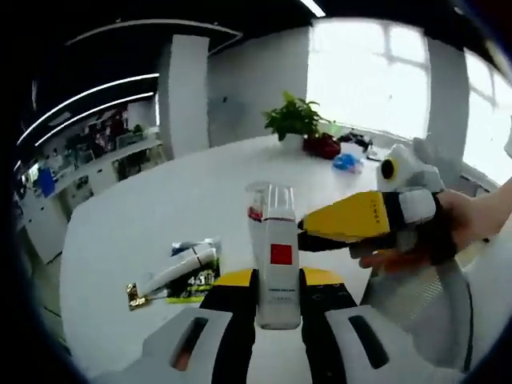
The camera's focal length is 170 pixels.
Q: Does the red square label surpass 3 centimetres in width?
A: No
Q: From where this photo was taken, how far away is the red square label?
A: Approx. 11.2 centimetres
Q: Estimate the distance between the camera and the potted plant at pixel <294, 122>.
A: Approx. 86.2 centimetres
